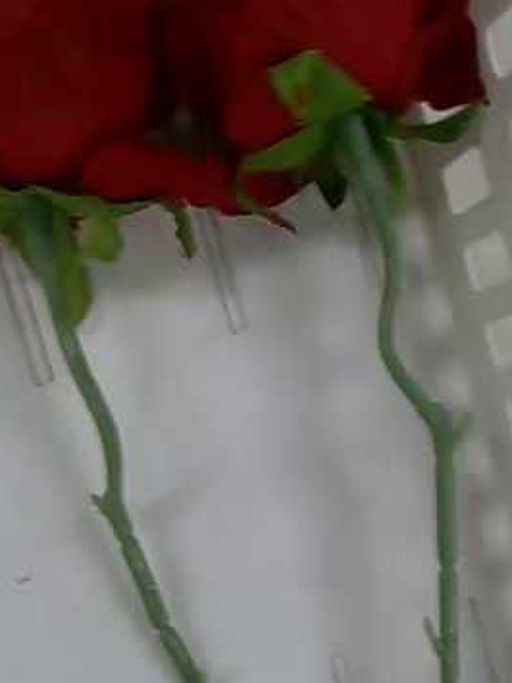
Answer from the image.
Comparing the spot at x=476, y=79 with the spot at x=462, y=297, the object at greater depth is the spot at x=462, y=297.
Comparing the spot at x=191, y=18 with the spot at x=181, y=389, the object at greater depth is the spot at x=181, y=389.
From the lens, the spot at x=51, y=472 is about 0.22 metres away.
